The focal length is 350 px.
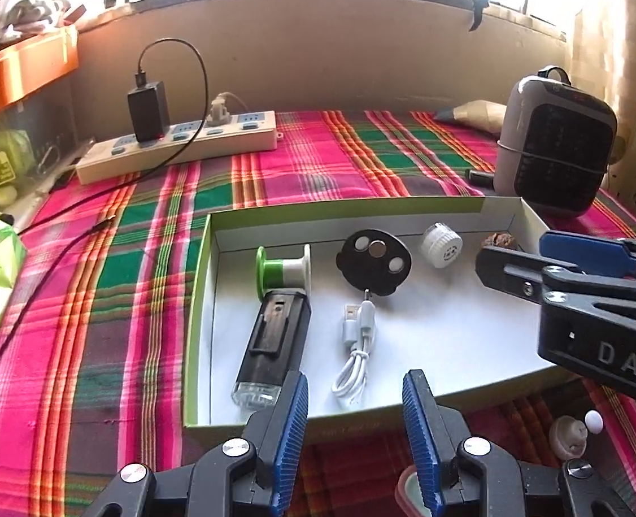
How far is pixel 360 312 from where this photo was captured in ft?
0.607

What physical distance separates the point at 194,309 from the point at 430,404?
0.394 feet

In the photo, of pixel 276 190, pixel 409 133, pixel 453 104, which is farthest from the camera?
pixel 453 104

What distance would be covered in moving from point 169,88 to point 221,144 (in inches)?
9.26

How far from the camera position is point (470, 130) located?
18.36 inches

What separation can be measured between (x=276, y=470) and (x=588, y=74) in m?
0.655

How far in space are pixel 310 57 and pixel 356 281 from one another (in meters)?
0.445

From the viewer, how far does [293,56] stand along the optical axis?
493mm

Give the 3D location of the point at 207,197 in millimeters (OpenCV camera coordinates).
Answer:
(-102, -57, 306)

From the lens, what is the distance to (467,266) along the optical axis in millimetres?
233

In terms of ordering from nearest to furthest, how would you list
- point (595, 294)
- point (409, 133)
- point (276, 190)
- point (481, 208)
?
point (595, 294), point (481, 208), point (276, 190), point (409, 133)

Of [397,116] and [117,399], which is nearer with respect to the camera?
[117,399]

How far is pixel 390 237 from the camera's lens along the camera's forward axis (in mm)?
216

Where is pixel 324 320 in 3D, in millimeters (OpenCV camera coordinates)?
(4, 36, 200)

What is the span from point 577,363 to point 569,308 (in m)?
0.015

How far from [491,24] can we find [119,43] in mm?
625

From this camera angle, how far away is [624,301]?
6.7 centimetres

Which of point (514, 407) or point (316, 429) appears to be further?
point (514, 407)

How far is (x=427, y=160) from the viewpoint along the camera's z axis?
1.226 feet

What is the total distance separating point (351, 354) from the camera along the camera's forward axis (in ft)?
0.579

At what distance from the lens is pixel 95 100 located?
1.491ft

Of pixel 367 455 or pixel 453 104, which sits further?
pixel 453 104

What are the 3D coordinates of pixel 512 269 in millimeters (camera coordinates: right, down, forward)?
(77, 3, 122)
